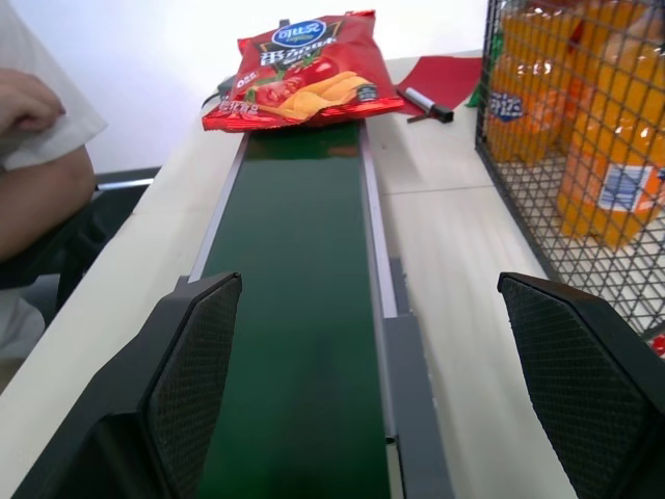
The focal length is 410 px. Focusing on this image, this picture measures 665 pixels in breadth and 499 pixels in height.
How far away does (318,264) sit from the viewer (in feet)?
0.637

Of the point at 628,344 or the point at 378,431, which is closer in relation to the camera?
the point at 628,344

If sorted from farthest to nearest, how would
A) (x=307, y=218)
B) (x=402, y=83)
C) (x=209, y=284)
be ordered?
(x=402, y=83), (x=307, y=218), (x=209, y=284)

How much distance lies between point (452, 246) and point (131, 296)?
23.8 centimetres

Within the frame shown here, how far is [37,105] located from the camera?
0.489m

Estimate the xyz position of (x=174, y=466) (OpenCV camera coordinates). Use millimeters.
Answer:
(-24, 33, 62)

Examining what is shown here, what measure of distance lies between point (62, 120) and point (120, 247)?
0.987ft

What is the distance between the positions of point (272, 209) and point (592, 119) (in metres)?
0.192

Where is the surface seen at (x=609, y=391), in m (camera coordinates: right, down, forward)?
(0.043, 0.022, 0.063)

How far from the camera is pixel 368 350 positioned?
0.154 m

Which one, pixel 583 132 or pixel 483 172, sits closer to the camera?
pixel 583 132

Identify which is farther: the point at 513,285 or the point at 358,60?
the point at 358,60

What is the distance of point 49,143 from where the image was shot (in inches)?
20.67

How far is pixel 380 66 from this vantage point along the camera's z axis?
1.124 ft

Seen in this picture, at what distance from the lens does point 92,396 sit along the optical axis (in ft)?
0.190

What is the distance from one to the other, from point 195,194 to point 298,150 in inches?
6.61

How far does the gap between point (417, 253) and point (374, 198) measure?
0.254 feet

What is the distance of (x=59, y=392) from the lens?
244mm

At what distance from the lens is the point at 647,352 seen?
0.063 m

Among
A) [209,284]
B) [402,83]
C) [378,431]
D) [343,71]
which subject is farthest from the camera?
[402,83]

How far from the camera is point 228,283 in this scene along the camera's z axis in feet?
0.313

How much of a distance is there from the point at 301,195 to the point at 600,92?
167mm

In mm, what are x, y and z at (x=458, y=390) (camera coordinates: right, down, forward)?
(64, 71, 208)
